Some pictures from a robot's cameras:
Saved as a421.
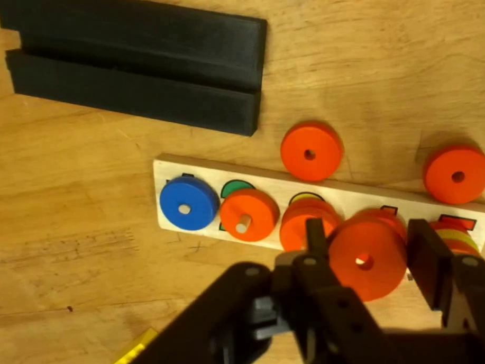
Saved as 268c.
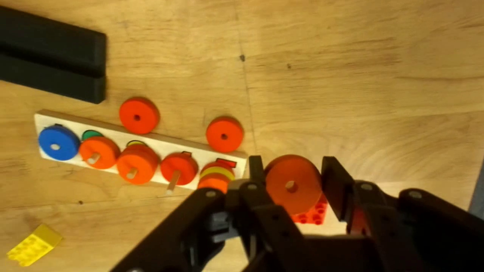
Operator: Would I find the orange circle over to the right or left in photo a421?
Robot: right
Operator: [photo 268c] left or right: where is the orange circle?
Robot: left
